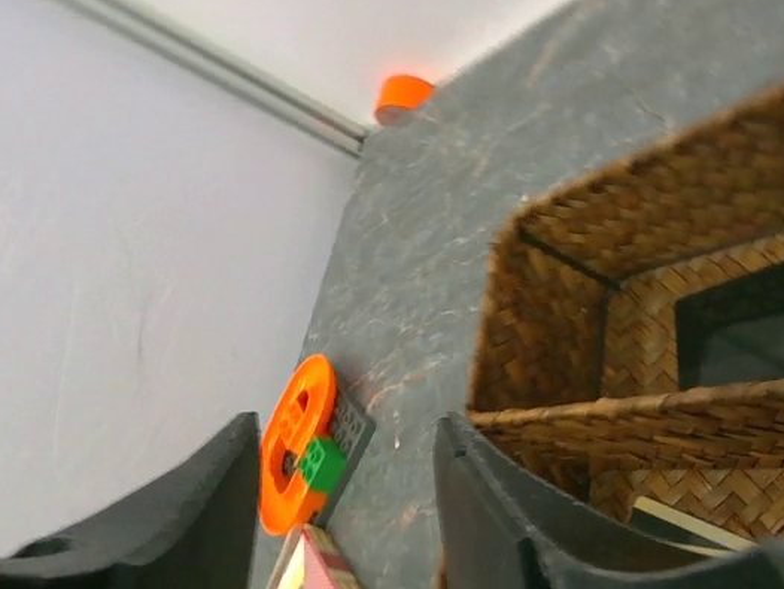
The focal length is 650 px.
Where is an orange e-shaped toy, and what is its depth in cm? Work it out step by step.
Location: (303, 410)
Endpoints: (287, 533), (304, 360)
Apparent size = sqrt((304 - 287)^2 + (533 - 360)^2) = 174 px
Physical size: about 15.1 cm
Distance from the camera = focal length * physical size / apparent size = 650 * 15.1 / 174 = 56.4 cm
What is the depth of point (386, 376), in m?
0.496
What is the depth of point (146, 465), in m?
0.666
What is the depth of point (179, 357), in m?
0.685
